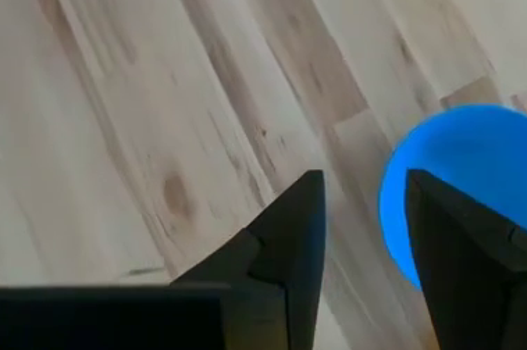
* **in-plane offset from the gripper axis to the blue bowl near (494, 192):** 10.1 centimetres to the right and 10.4 centimetres down.
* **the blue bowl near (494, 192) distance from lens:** 30.7 centimetres.
